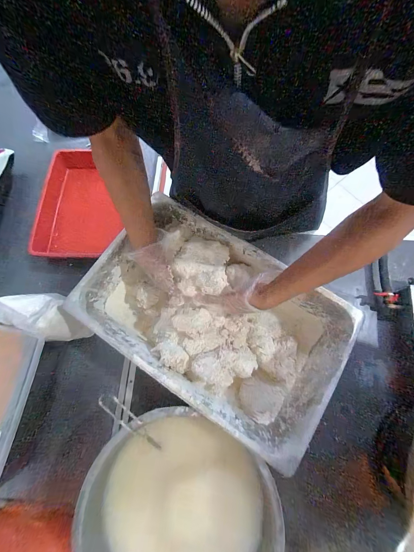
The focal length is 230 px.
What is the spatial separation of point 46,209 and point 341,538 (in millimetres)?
1059

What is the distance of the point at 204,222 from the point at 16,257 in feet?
2.025

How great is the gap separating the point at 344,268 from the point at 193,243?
316 millimetres

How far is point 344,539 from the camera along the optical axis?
1.543 ft

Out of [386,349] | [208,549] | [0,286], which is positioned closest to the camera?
[208,549]

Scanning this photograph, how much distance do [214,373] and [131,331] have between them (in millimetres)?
253

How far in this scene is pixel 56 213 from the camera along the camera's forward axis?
693mm

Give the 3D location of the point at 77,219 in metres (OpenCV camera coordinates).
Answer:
(-0.422, -0.184, 0.751)

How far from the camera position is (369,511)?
1.513 ft

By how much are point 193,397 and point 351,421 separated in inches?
16.10

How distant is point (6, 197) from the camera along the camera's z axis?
0.700 m

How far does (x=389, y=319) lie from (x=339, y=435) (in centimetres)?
30.2

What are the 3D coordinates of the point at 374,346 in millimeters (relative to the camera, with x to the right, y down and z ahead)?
(414, 175, 571)

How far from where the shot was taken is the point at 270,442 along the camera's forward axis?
17.03 inches

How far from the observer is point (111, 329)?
1.597 feet

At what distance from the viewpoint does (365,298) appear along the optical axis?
59.8 cm

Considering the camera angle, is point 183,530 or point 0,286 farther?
point 0,286

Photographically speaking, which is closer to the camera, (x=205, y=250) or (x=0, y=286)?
(x=205, y=250)

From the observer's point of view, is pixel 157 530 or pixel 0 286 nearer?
pixel 157 530

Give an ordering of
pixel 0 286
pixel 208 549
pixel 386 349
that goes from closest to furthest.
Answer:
pixel 208 549 → pixel 386 349 → pixel 0 286

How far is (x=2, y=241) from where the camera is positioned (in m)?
0.682

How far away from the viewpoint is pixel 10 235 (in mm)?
712

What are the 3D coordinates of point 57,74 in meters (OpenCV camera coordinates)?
(-0.181, -0.243, 0.279)
